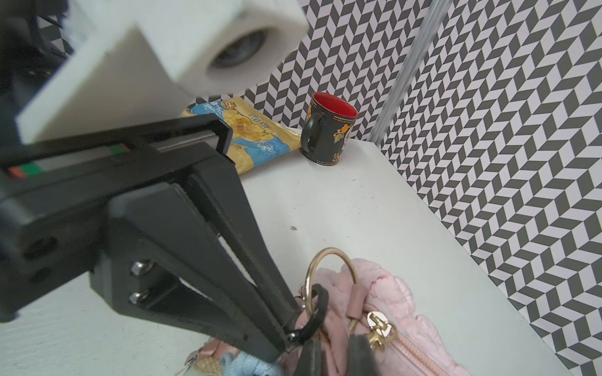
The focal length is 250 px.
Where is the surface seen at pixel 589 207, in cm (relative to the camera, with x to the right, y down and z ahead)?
(43.4, 2.7, 34.7)

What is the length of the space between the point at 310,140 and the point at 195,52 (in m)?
0.467

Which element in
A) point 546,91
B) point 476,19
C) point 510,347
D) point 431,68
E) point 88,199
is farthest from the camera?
point 431,68

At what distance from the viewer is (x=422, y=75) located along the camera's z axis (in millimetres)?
626

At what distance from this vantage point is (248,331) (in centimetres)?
9.5

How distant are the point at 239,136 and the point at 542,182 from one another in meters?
0.538

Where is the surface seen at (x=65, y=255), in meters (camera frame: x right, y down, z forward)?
(-0.072, 0.019, 0.077)

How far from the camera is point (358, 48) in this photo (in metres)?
0.593

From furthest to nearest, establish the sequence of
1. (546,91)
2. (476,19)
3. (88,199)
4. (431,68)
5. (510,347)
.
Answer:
1. (431,68)
2. (476,19)
3. (546,91)
4. (510,347)
5. (88,199)

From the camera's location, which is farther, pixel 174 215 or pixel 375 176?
pixel 375 176

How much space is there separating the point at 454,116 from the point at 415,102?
0.122 m

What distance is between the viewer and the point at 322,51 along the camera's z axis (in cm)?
57.1

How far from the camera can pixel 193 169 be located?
107 mm

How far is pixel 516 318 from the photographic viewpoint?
393mm

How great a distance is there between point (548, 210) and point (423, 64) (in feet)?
1.363

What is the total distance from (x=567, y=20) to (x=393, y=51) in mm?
312

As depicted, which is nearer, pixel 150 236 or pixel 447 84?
pixel 150 236

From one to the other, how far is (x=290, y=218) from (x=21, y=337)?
29.5cm

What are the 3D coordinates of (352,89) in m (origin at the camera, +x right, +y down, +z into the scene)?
(0.136, -0.238, 0.651)

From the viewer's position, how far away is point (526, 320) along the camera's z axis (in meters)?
0.396

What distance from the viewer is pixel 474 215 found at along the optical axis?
0.489 meters

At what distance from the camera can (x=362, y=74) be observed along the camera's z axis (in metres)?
0.637

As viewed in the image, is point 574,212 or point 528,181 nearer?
point 574,212
